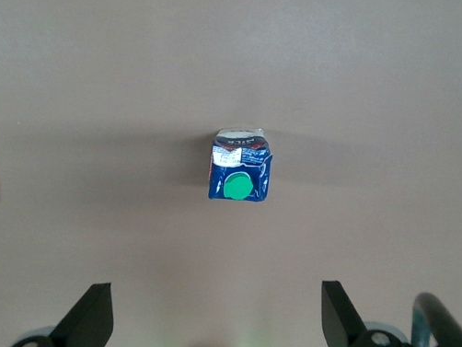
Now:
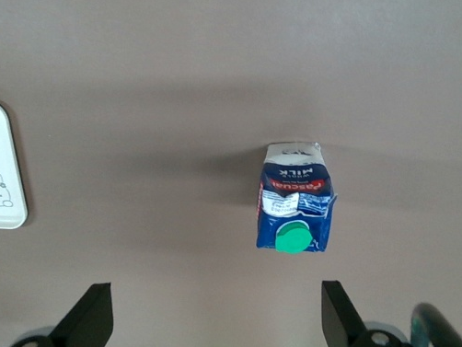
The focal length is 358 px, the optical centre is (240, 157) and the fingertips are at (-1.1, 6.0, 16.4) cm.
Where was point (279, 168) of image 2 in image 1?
[227, 140]
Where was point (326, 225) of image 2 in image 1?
[264, 179]
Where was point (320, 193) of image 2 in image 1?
[258, 148]
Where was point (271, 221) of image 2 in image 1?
[219, 171]
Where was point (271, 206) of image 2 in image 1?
[219, 158]
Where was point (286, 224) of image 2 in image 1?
[232, 174]
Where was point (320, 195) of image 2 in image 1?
[258, 149]
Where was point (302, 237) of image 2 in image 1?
[244, 184]
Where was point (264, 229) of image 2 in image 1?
[214, 180]
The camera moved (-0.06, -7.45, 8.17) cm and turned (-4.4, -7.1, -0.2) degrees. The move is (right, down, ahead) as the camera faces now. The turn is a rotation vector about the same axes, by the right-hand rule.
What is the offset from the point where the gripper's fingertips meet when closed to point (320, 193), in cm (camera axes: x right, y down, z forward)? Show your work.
Same point in image 1: (258, 148)
Lens distortion: small
Without the rotation = (258, 148) rotated by (4.4, 7.1, 0.2) degrees = (303, 120)
Disparity in y = 120 − 193 = -73 px
Pixels from centre = 120 − 157 = -37 px
Depth = (focal length × move down − pixels from centre × move ahead) ÷ disparity = (358 × (-7.45) − (-37) × 8.17) ÷ (-73) = (-2667.1 − (-302.29)) ÷ (-73) = -2364.81 ÷ (-73) = 32.4 cm
Right of the camera = (x − centre x) × depth ÷ focal length = (320 − 240) × 32.4 ÷ 358 = 7.2 cm
Down from the camera = (y − centre y) × depth ÷ focal length = (193 − 157) × 32.4 ÷ 358 = 3.3 cm
Offset = (right, down, depth) − fingertips = (7.2, 3.3, 32.4) − (-1.1, 6.0, 16.4) = (8.3, -2.7, 16.0) cm
Between the fingers? no
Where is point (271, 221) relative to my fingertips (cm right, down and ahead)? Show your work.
Same point in image 1: (219, 171)
Lens distortion: small
Without the rotation = (219, 171) rotated by (4.4, 7.1, 0.2) degrees = (263, 143)
Disparity in y = 143 − 221 = -78 px
Pixels from centre = 143 − 157 = -14 px
Depth = (focal length × move down − pixels from centre × move ahead) ÷ disparity = (358 × (-7.45) − (-14) × 8.17) ÷ (-78) = (-2667.1 − (-114.38)) ÷ (-78) = -2552.72 ÷ (-78) = 32.7 cm
Right of the camera = (x − centre x) × depth ÷ focal length = (271 − 240) × 32.7 ÷ 358 = 2.8 cm
Down from the camera = (y − centre y) × depth ÷ focal length = (221 − 157) × 32.7 ÷ 358 = 5.8 cm
Offset = (right, down, depth) − fingertips = (2.8, 5.8, 32.7) − (-1.1, 6.0, 16.4) = (3.9, -0.2, 16.3) cm
Between the fingers? no
